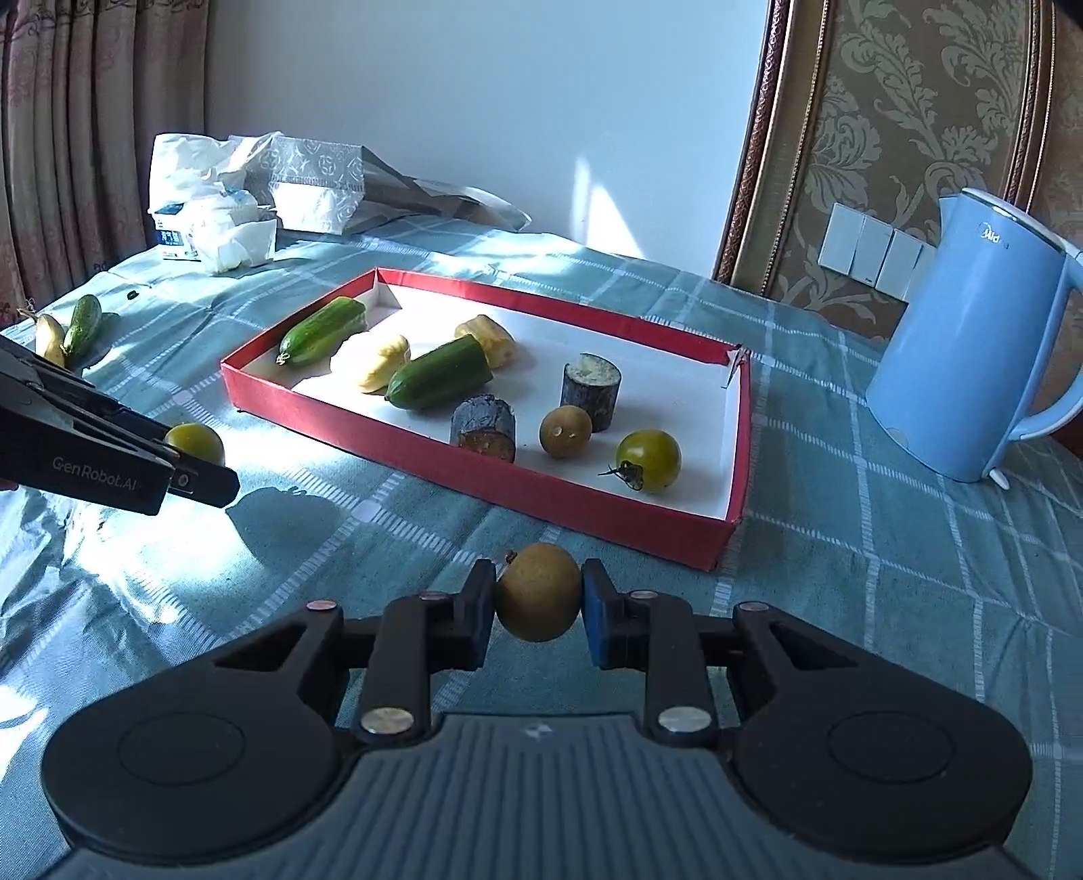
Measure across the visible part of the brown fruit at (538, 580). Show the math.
Actual span ≈ 2.7 cm
Endpoints: (538, 542), (538, 642)
Span in pixels = 642 - 542 = 100 px
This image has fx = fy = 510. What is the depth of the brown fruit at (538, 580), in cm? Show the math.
Depth = focal length * actual span / span in pixels = 510 * 2.7 / 100 = 13.8 cm
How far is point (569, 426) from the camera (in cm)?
27.6
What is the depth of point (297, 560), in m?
0.22
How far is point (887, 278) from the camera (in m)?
0.52
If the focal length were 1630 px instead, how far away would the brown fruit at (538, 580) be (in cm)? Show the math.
Depth = focal length * actual span / span in pixels = 1630 * 2.7 / 100 = 44.0 cm
